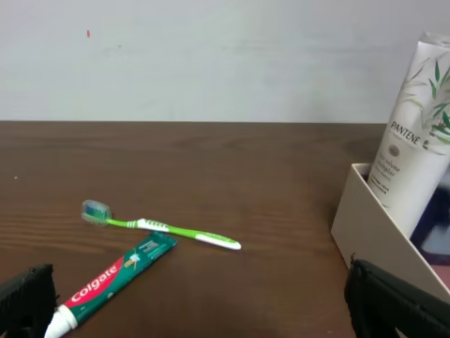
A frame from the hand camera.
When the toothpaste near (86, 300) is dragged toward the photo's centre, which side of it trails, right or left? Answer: left
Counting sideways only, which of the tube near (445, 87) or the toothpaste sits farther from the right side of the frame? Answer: the toothpaste
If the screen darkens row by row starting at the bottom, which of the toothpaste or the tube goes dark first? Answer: the toothpaste
